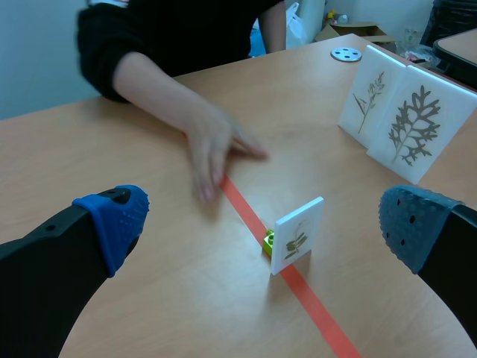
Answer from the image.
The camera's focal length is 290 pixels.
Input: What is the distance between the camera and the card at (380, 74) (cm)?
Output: Depth: 41.9cm.
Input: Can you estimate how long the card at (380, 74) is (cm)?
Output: 14.1cm end to end.
